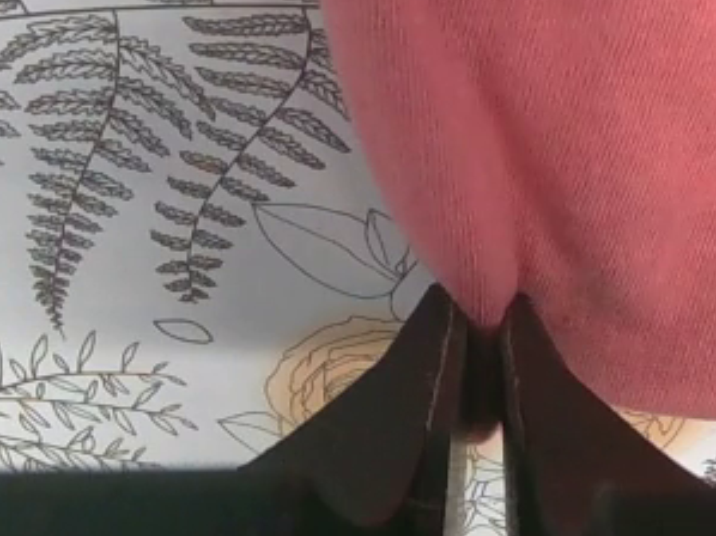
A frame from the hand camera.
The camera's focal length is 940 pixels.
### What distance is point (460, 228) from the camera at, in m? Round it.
0.14 m

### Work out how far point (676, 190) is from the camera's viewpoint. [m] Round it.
0.13 m

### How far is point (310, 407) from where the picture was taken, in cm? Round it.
17 cm

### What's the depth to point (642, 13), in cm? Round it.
12 cm

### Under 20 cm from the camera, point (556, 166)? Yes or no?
yes

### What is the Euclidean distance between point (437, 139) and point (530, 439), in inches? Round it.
2 in

